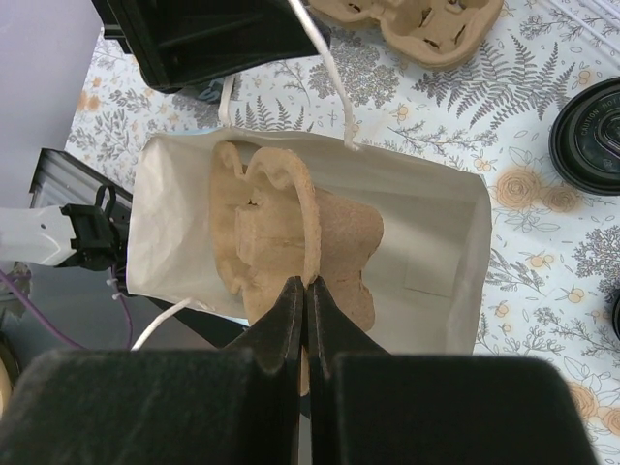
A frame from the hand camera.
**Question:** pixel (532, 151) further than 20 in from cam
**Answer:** No.

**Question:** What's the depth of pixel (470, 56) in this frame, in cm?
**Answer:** About 37.4 cm.

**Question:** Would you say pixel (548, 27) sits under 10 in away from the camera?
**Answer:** No.

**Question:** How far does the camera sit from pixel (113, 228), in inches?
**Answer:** About 22.2 in.

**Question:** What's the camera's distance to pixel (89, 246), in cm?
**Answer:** About 49.5 cm.

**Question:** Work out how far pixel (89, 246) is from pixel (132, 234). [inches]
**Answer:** About 11.3 in.

